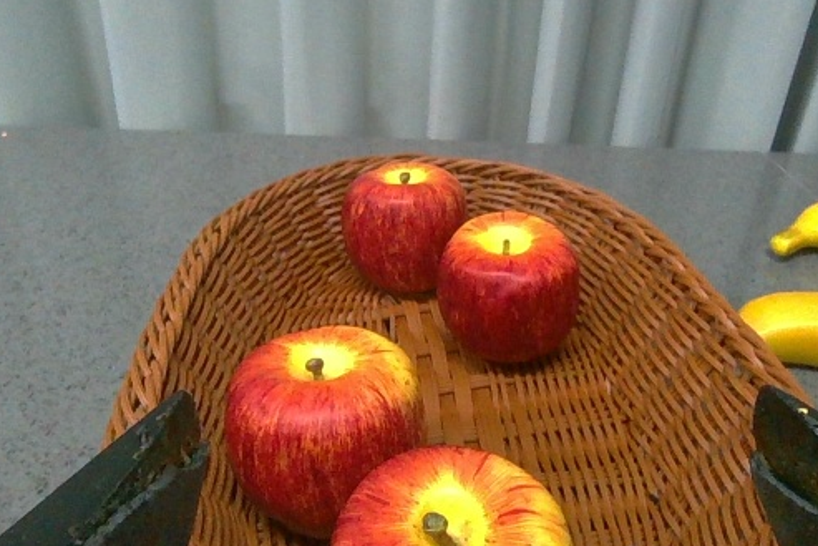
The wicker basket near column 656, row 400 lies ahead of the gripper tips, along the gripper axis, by 14 cm.
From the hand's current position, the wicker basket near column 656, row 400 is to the right.
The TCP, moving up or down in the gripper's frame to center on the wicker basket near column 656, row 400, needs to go 13 cm down.
